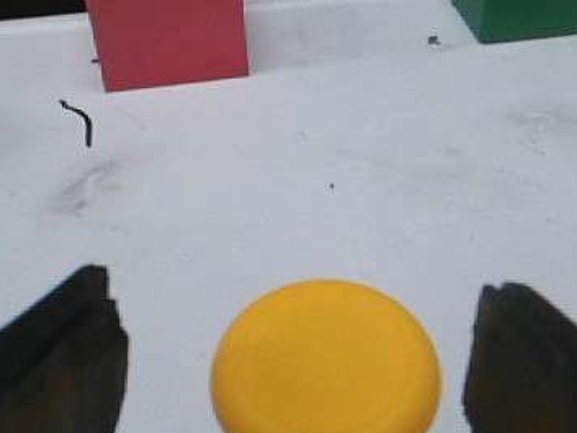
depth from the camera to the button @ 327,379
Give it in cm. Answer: 13.0 centimetres.
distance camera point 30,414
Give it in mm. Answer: 84 millimetres.
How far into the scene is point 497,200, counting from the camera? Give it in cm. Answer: 27.3 centimetres.
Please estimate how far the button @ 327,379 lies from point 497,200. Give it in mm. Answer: 160 millimetres.
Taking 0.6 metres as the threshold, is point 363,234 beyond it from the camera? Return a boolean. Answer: False
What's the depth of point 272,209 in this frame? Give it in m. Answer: 0.272 metres.
